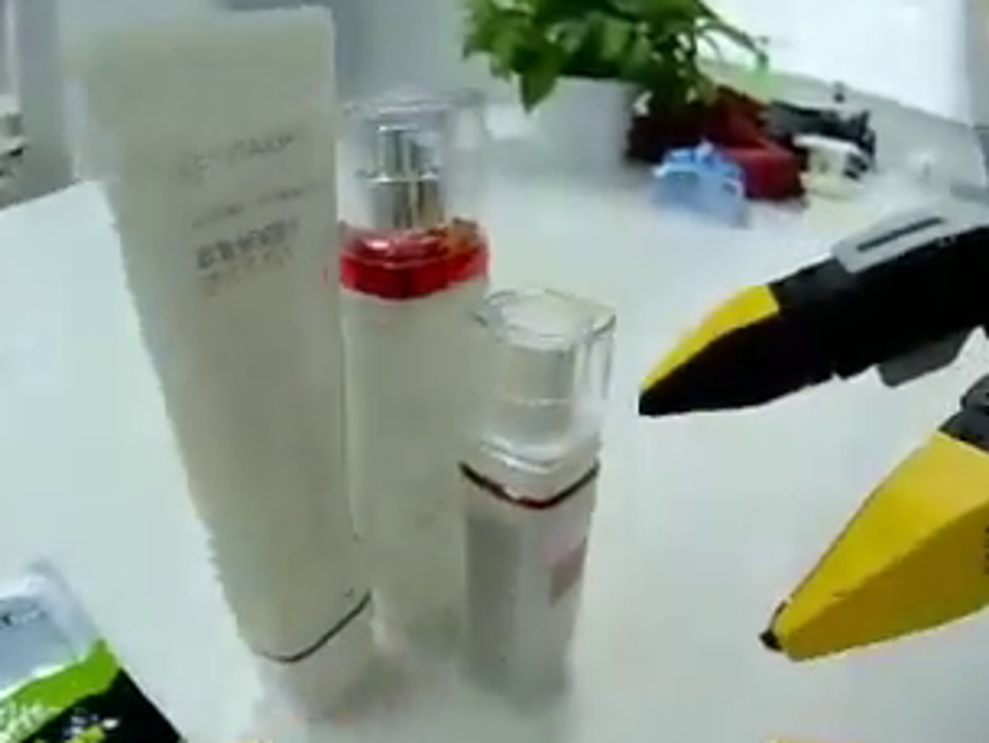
Report the depth value at the tall white tube located at (212, 115). Give it in centimeters.
10
What's the depth to the small spray bottle located at (530, 472)? Give it in centimeters.
15
How far should the jaws open to grab the small spray bottle located at (530, 472)? Give it in centimeters.
3
